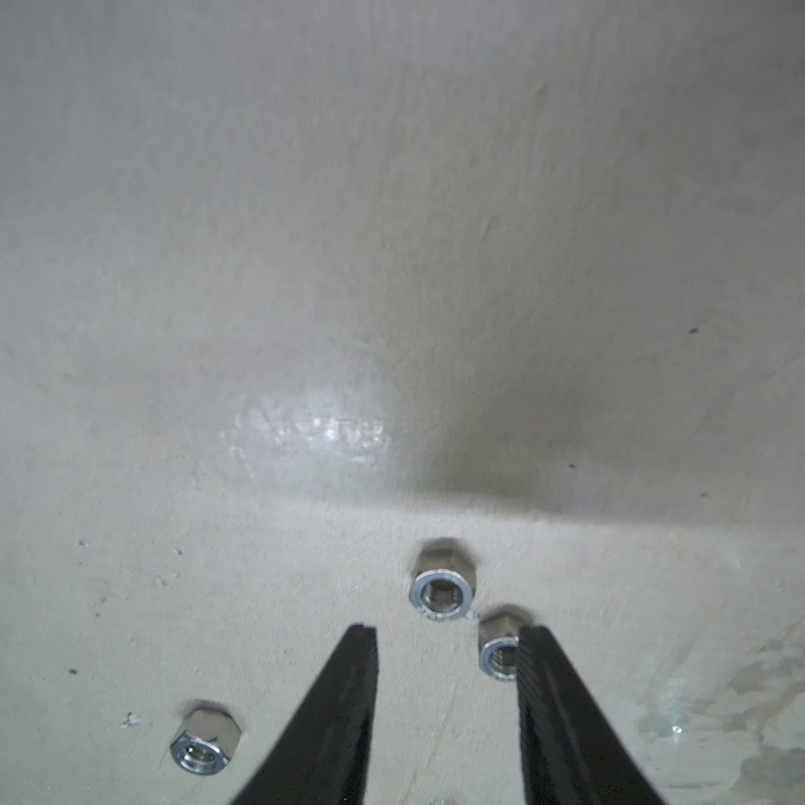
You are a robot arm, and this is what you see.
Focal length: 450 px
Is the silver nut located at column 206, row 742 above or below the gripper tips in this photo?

Below.

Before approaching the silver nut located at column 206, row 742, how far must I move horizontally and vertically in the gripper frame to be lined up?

Left: 8.3cm; down: 7.9cm.

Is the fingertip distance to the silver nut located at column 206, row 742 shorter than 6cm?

No.

